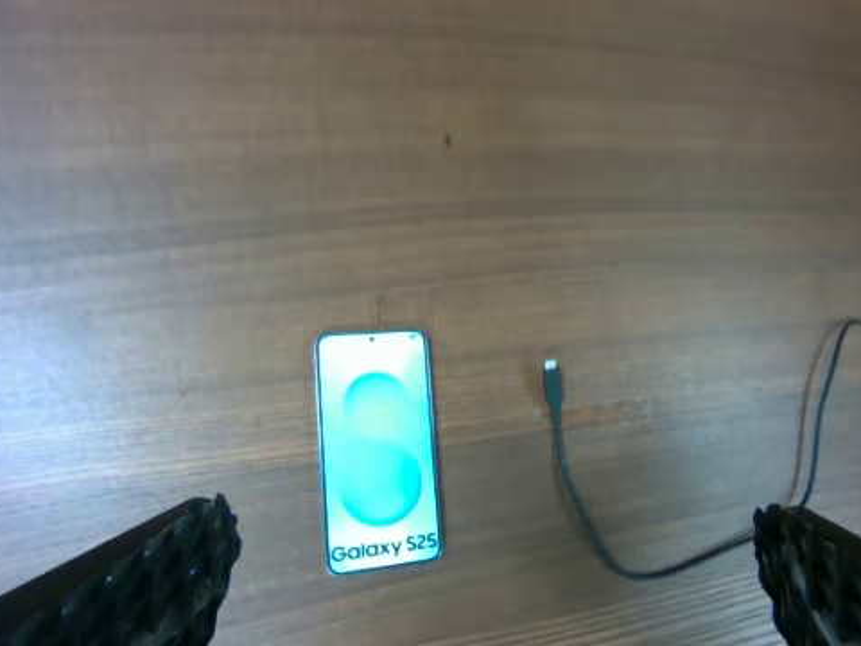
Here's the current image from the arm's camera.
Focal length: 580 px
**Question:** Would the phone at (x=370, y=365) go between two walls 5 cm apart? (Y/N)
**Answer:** N

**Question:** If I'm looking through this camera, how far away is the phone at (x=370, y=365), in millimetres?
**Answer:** 365

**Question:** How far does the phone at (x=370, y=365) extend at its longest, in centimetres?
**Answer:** 14.3

